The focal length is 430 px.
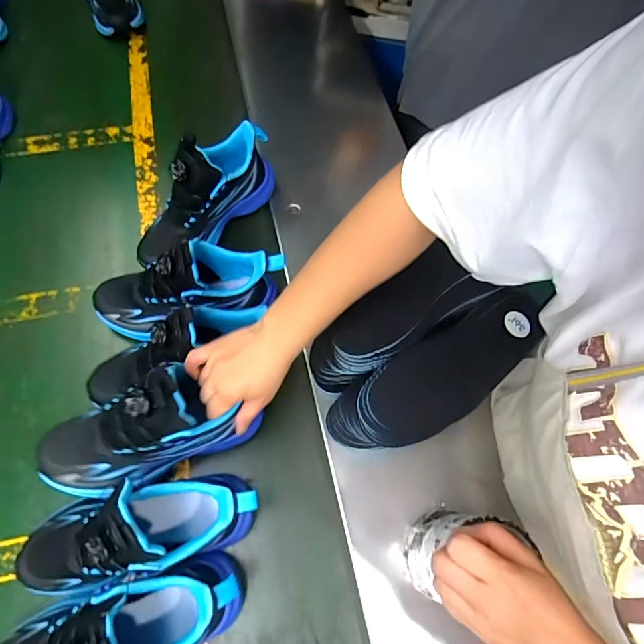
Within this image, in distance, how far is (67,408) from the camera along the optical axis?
51.4 centimetres

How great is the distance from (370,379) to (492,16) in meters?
0.576

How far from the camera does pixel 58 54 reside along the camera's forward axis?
115.7cm

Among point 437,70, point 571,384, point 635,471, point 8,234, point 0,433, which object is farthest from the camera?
point 437,70

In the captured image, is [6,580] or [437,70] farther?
[437,70]

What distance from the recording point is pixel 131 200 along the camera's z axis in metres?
0.657

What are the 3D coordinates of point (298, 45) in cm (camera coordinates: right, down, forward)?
(-7.5, -84.5, 128.4)

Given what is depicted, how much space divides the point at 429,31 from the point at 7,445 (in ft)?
2.756

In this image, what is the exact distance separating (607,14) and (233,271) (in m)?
0.644

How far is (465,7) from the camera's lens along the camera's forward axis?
2.060 ft

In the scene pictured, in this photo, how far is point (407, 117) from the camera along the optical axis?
82.8 centimetres

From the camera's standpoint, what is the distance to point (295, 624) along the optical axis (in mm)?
443

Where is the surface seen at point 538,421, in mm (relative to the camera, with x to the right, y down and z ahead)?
(135, 62, 274)

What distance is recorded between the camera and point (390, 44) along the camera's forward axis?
118.3cm

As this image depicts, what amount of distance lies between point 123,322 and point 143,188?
9.99 inches

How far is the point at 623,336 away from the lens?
222 mm

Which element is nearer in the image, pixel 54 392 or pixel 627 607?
pixel 627 607

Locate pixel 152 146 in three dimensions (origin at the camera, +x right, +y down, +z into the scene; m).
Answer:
(-0.288, -0.297, 0.702)

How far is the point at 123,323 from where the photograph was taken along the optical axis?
20.71 inches

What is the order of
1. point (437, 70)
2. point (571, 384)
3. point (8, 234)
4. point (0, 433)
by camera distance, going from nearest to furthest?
1. point (571, 384)
2. point (0, 433)
3. point (8, 234)
4. point (437, 70)

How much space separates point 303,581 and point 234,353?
26.7cm

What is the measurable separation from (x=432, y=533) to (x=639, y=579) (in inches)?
8.16

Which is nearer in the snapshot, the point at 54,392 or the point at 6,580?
the point at 6,580
